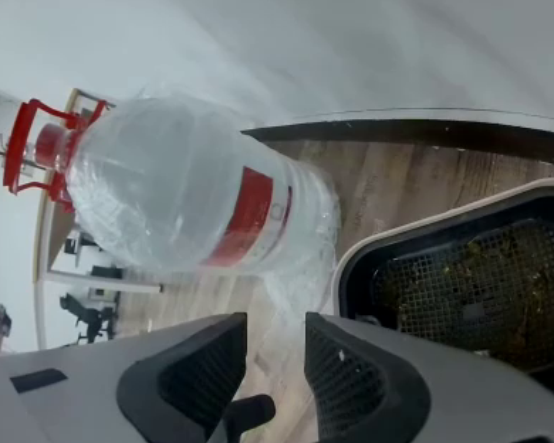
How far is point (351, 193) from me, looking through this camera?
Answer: Approx. 39.4 cm
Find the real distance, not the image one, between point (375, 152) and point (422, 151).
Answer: Approx. 8.4 cm
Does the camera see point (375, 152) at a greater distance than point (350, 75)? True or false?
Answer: True
